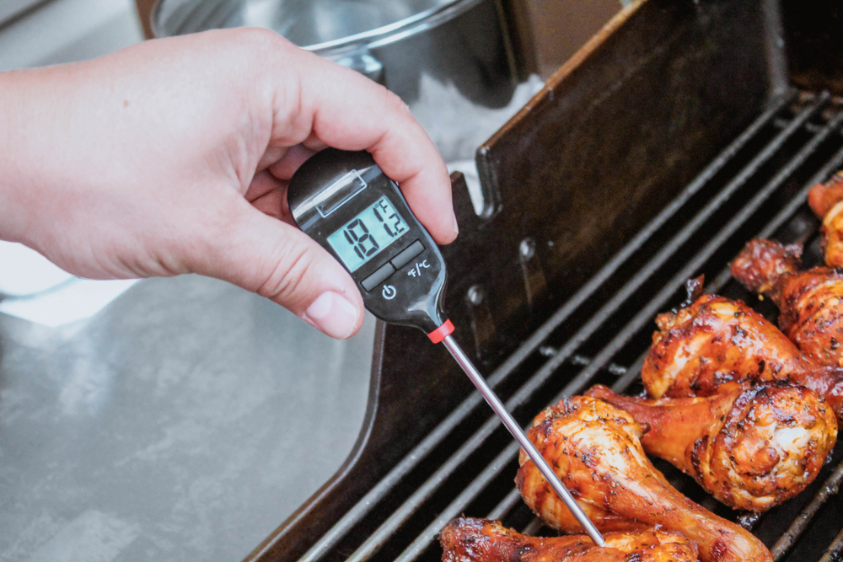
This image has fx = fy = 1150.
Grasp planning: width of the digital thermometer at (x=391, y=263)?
3.4cm.
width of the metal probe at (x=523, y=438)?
0.3cm.
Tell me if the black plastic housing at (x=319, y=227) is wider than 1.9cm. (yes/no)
Yes.
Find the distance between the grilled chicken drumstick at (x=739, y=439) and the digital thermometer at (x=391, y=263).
15.2cm.
